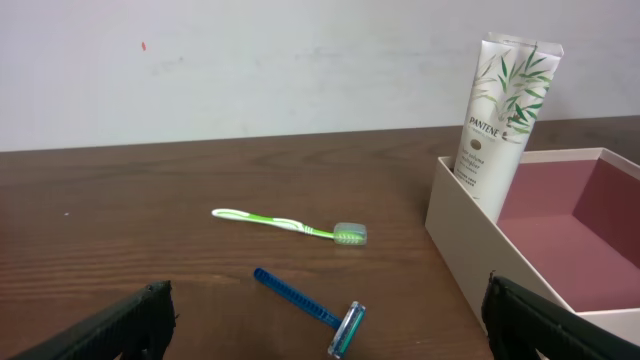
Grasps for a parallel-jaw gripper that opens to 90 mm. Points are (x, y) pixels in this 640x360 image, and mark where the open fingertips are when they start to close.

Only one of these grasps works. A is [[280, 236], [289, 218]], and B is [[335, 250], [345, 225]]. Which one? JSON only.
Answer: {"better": "A", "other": "off_balance"}

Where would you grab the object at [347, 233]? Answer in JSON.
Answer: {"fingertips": [[280, 239], [292, 216]]}

